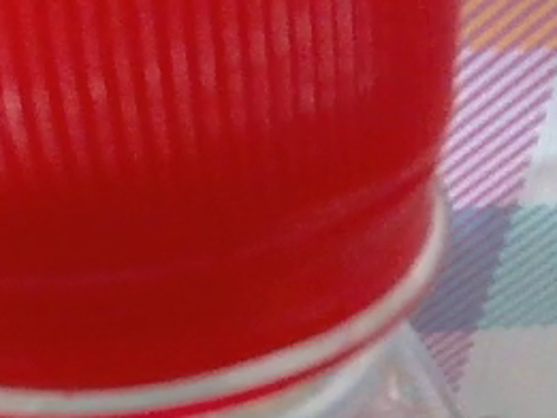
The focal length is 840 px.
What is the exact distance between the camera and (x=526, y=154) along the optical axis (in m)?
0.451

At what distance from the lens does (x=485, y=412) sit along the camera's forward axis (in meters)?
0.558

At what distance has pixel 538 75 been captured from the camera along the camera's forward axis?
1.400 feet

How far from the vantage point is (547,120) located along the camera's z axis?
0.443 m

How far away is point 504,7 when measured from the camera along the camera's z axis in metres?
0.403

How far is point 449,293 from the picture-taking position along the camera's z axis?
0.493 metres

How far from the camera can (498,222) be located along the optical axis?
47.2 cm

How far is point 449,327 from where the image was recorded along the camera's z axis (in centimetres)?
50.8

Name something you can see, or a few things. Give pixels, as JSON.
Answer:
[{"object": "red ribbed cap", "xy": [80, 107]}]
